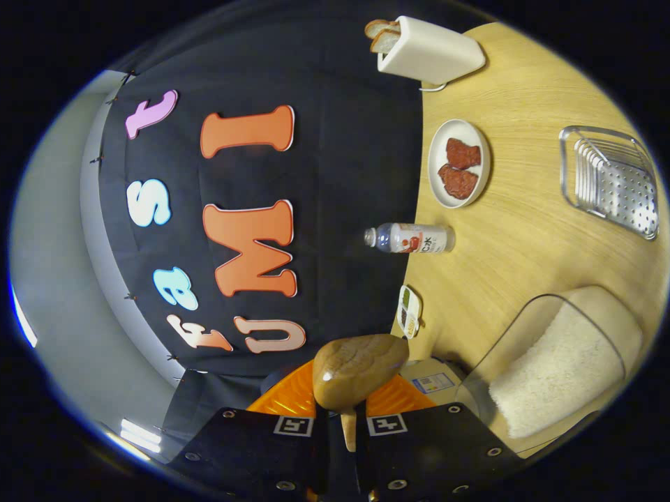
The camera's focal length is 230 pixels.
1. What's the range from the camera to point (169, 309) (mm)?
734 mm
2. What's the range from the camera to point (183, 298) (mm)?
723 mm
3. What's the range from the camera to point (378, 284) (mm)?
755 mm
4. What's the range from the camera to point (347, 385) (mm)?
76 mm
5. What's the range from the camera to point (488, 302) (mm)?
296 mm
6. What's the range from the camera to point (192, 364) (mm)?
824 mm
